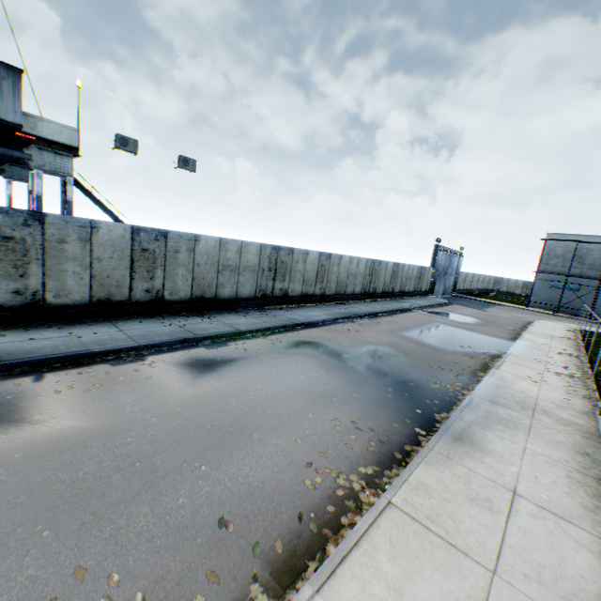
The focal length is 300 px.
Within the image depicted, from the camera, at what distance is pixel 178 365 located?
8.36m

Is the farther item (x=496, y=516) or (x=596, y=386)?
(x=596, y=386)

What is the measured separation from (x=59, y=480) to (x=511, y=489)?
7029 millimetres

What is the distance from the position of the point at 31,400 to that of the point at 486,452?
29.9 feet

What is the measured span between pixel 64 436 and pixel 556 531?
7.81 metres

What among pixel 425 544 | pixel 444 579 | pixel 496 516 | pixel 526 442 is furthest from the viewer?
pixel 526 442

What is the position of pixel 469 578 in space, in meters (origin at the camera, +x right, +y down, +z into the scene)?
(1.96, 3.23, 3.49)

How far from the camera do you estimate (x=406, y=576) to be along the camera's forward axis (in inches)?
135

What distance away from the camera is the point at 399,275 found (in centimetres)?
2889

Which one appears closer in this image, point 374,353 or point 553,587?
point 553,587

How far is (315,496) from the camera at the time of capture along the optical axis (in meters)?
4.60

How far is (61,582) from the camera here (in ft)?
10.1

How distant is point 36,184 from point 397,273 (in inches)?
1018

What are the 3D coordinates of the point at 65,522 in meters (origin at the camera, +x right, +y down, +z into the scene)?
(-2.87, 2.71, 3.67)

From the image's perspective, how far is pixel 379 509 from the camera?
4.28 meters

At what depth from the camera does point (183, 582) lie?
3221 mm

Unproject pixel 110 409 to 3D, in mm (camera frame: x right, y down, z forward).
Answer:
(-3782, 2176, 5977)

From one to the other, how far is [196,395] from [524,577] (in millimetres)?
6189

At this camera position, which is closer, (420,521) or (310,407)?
(420,521)

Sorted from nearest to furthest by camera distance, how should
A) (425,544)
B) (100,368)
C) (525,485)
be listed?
(425,544) < (525,485) < (100,368)

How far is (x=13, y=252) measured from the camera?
864cm

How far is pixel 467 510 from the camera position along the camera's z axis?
14.7ft

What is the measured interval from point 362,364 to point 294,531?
6935mm
